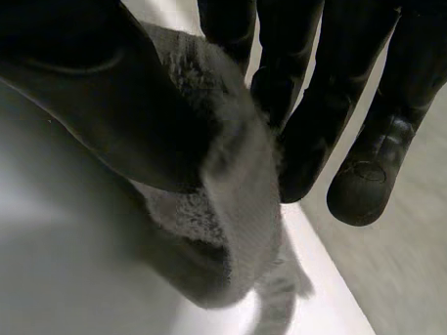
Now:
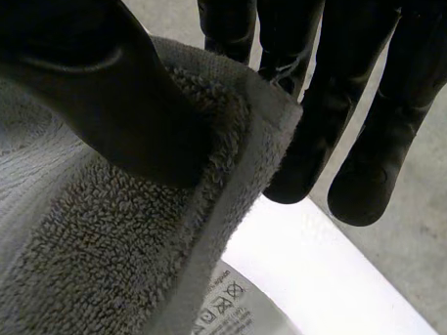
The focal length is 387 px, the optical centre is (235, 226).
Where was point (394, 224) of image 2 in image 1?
[423, 312]
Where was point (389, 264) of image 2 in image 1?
out of view
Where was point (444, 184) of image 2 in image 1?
out of view
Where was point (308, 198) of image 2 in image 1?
[332, 262]
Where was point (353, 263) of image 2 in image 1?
out of view
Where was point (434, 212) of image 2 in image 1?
out of view
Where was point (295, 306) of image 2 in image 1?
out of view
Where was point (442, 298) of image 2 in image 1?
out of view
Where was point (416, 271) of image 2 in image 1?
out of view
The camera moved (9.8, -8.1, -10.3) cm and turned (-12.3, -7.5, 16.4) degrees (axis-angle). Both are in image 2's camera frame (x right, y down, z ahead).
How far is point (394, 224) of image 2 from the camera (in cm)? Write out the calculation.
Match in image 1: (423, 312)
Lens distortion: small
Without the rotation = (423, 312) rotated by (12.3, 7.5, -16.4) degrees = (494, 164)
Shift in x = 494 - 394 = 100 px
Pixels from centre = 494 - 235 = 259 px
Depth = (focal length * move right - pixels from centre * move ahead) / shift = (387 * 9.8 - 259 * (-10.3)) / 100 = (3792.6 - (-2667.7)) / 100 = 6460.3 / 100 = 64.6 cm
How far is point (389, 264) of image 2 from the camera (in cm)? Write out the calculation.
Match in image 1: out of view, so can't triangulate
Depth by eye ≈ 66.9 cm
